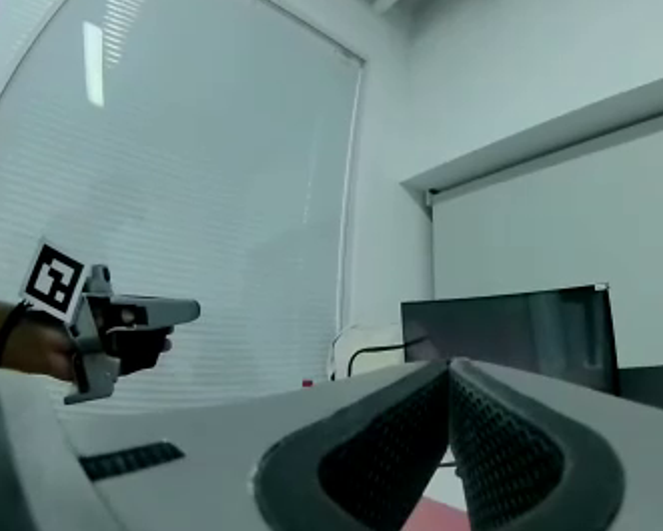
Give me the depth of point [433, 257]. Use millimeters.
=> 1299
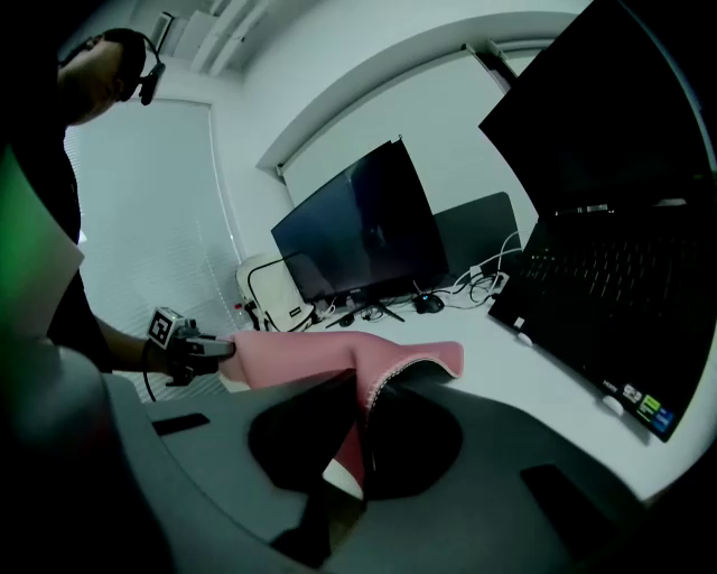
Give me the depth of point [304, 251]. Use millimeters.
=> 631
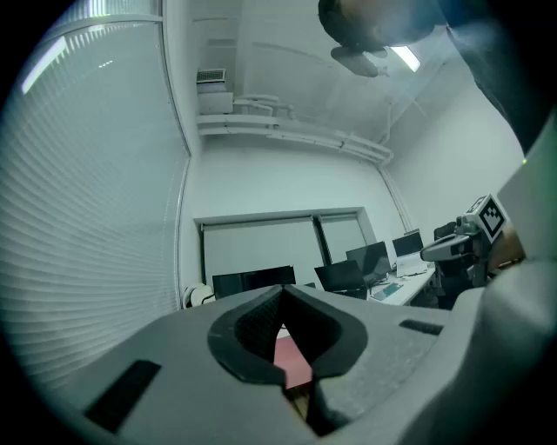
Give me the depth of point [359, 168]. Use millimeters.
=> 2209
